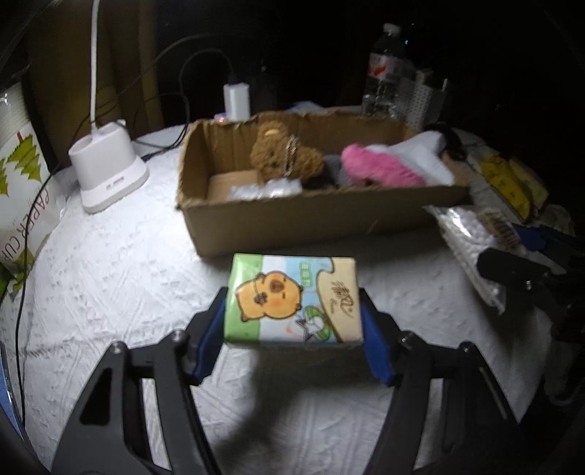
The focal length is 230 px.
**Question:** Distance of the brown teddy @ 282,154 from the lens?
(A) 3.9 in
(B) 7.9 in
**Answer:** B

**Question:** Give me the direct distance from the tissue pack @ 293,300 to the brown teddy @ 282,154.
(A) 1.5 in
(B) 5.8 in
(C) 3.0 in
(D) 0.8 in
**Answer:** B

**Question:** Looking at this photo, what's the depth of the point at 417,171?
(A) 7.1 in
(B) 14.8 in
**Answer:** A

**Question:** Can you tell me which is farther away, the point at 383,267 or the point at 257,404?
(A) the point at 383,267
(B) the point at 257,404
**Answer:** A

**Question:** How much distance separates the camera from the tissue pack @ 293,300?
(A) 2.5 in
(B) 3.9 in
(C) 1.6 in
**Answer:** B

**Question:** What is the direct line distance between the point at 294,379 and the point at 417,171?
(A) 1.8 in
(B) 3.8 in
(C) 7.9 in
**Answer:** C

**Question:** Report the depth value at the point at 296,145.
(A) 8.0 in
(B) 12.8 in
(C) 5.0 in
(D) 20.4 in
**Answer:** A

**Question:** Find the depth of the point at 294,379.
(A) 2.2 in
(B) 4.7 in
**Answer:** B

